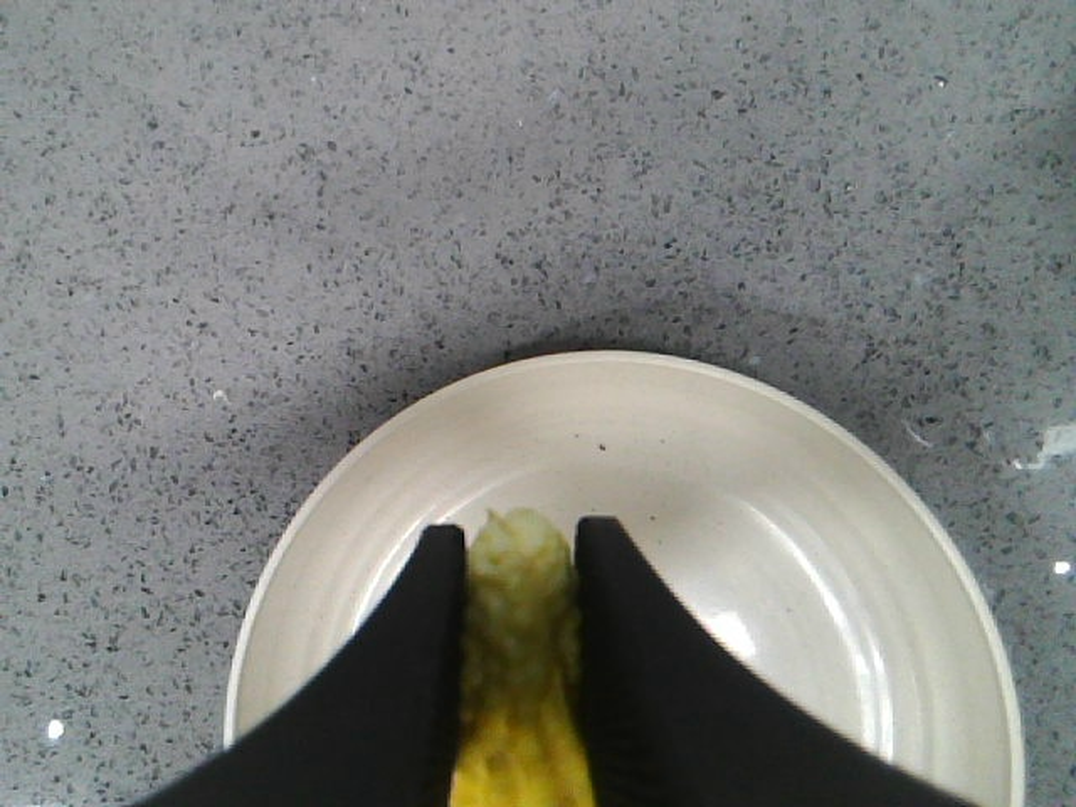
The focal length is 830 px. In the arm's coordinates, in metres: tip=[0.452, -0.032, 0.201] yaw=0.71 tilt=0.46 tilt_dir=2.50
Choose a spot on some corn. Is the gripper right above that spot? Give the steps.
Corn: pixel (522, 757)
Spot straight below the gripper: (519, 578)
Offset right in the picture ~ 0.002 m
Offset up in the picture ~ -0.018 m
Picture right, in the arm's axes = (cos(yaw), sin(yaw)) = (cos(0.71), sin(0.71)) = (0.758, 0.652)
Picture up, in the arm's axes = (-sin(yaw), cos(yaw)) = (-0.652, 0.758)
Move = offset right * picture right + offset up * picture up = 0.002 * (0.758, 0.652) + (-0.018) * (-0.652, 0.758) = (0.013, -0.012) m
New position = tip + move = (0.452, -0.032) + (0.013, -0.012) = (0.465, -0.044) m
Length of the move = sqrt(0.013**2 + (-0.012)**2) = 0.018 m
Lined up (within 0.02 m)? 0.018 < 0.02, so yes
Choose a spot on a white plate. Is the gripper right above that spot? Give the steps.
White plate: pixel (801, 550)
Spot straight below the gripper: (519, 578)
Offset right in the picture ~ 0.068 m
Offset up in the picture ~ -0.011 m (measured parallel to the ground, though from here the point appears above the landing spot)
Picture right, in the arm's axes = (cos(yaw), sin(yaw)) = (cos(0.71), sin(0.71)) = (0.758, 0.652)
Picture up, in the arm's axes = (-sin(yaw), cos(yaw)) = (-0.652, 0.758)
Move = offset right * picture right + offset up * picture up = 0.068 * (0.758, 0.652) + (-0.011) * (-0.652, 0.758) = (0.059, 0.036) m
New position = tip + move = (0.452, -0.032) + (0.059, 0.036) = (0.511, 0.004) m
Length of the move = sqrt(0.059**2 + 0.036**2) = 0.069 m
Lined up (within 0.02 m)? 0.069 >= 0.02, so no
